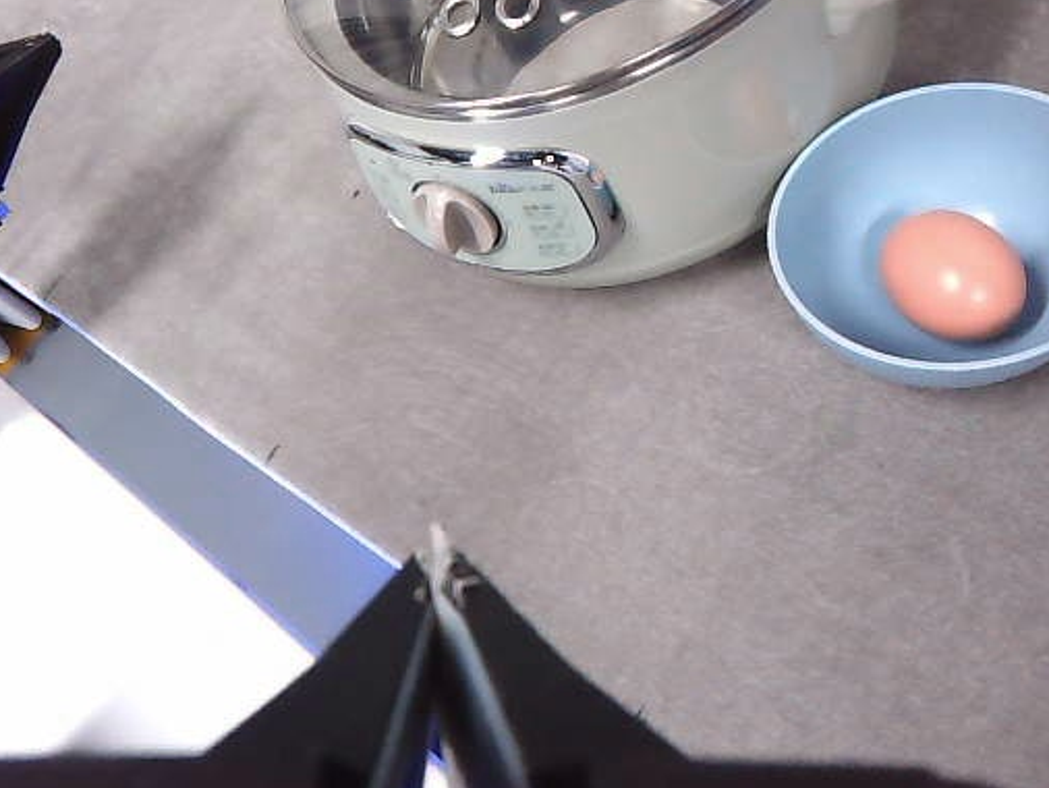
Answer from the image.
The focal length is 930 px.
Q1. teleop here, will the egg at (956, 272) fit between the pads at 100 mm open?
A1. yep

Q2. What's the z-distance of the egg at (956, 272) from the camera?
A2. The camera is 0.341 m from the egg at (956, 272).

